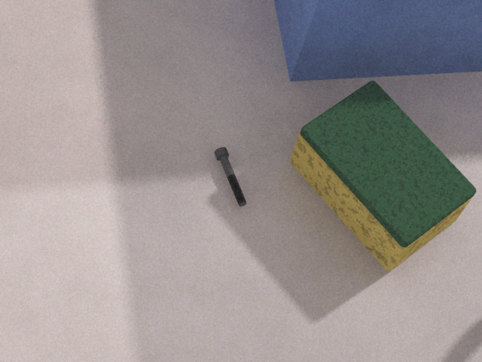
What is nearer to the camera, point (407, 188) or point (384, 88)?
point (407, 188)

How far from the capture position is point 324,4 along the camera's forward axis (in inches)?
26.73

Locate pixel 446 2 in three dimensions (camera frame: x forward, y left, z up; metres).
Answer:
(0.696, -0.116, 0.100)

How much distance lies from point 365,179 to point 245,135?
0.085 m

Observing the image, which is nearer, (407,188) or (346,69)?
(407,188)

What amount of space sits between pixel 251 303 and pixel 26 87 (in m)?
0.183

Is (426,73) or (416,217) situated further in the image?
(426,73)

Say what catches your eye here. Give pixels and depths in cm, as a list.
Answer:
- sponge (380, 174): 68.2 cm

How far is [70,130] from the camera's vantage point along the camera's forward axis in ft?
2.330

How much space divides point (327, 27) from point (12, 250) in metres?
0.216

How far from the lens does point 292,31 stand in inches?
28.91

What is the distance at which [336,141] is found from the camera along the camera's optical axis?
0.688 m

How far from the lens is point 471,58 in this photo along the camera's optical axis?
757mm

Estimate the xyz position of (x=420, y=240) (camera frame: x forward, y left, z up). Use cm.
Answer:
(68.4, -10.0, -3.3)

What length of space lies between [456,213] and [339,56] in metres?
0.117

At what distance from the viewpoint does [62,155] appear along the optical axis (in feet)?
2.302

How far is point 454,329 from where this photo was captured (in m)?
0.690

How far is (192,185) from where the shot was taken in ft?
2.315
